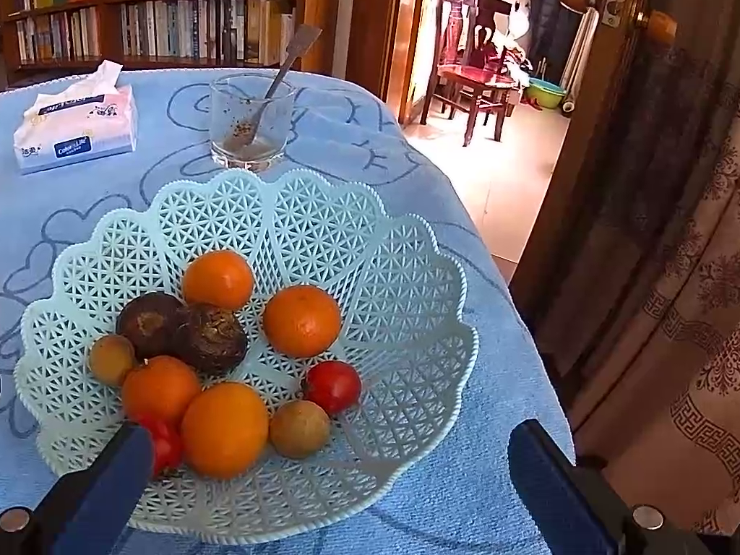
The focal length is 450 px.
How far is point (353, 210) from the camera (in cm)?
25.7
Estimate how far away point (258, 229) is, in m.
0.27
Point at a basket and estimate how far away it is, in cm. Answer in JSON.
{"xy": [301, 227], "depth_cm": 27.3}
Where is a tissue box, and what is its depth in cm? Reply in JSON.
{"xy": [84, 123], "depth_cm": 35.7}
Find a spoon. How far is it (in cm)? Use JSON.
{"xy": [305, 35], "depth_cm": 35.2}
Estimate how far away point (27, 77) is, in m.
1.58
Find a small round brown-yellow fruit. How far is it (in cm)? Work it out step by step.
Location: (301, 426)
Edges: (269, 429), (329, 429)
Size in the image = 329 - 269 = 60 px
Real size: about 2.6 cm
Depth = focal length * real size / size in the image = 450 * 2.6 / 60 = 19.5 cm
